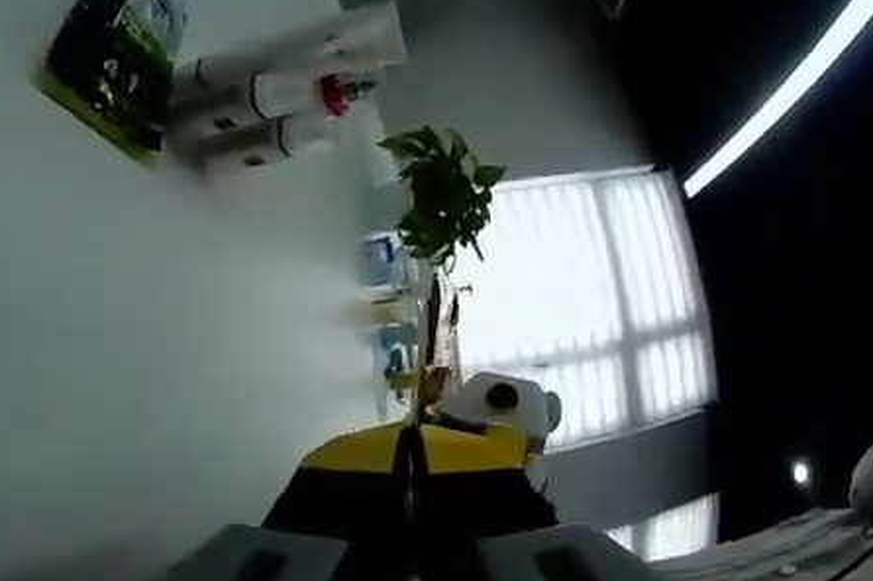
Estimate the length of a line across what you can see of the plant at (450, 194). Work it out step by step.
True size: about 31.8 cm
Opposite edges: (438, 134), (461, 243)
Apparent size = sqrt((461 - 438)^2 + (243 - 134)^2) = 111 px
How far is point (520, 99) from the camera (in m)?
2.704
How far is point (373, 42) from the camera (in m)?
0.268
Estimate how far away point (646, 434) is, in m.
2.076
